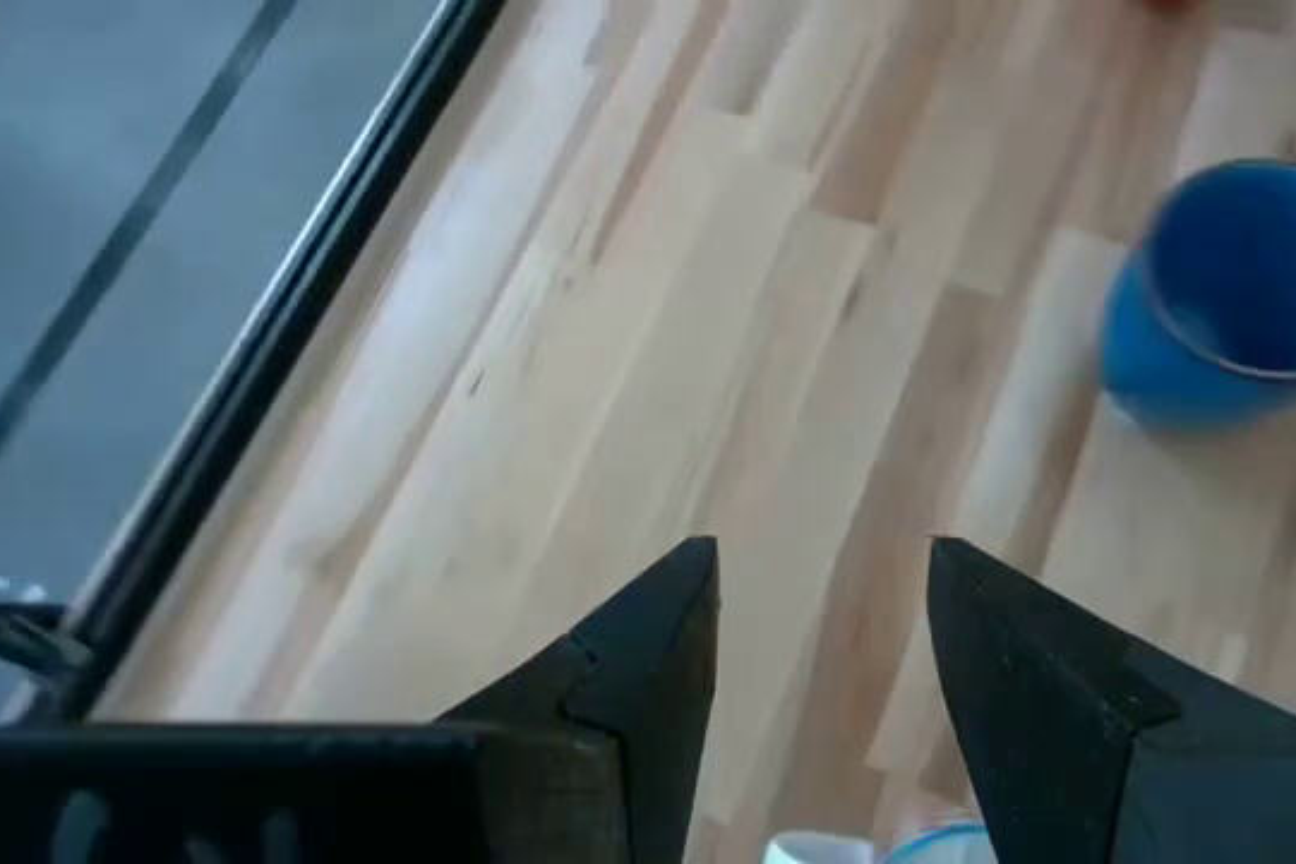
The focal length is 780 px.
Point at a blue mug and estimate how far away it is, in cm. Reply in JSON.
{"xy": [1251, 289], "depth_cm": 32.3}
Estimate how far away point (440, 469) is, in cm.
40.2
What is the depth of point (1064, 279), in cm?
38.7
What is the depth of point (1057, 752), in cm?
7.1
